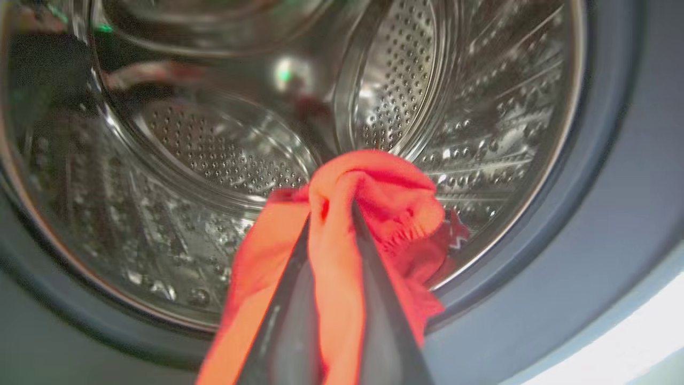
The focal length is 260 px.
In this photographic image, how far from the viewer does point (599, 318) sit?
0.500 feet

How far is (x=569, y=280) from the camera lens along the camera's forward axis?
17.3 cm

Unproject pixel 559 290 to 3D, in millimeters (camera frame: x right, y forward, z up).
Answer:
(155, 178, -74)

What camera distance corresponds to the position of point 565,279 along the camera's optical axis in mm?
176

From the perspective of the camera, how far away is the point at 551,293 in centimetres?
18.1

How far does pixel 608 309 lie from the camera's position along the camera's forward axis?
0.149 meters

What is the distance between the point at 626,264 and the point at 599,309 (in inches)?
1.28

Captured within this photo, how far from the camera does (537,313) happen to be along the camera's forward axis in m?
0.184

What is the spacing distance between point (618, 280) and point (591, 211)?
45 millimetres

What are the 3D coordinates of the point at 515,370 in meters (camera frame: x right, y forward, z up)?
(0.123, 0.175, -0.129)

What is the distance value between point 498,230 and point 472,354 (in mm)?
115

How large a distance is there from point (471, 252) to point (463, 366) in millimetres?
106

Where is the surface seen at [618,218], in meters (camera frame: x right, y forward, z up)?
(0.169, 0.151, -0.021)

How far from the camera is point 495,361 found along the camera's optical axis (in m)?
0.186

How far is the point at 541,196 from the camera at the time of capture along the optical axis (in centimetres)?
21.8

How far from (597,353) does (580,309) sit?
0.037 m

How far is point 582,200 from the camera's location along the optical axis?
17.7cm
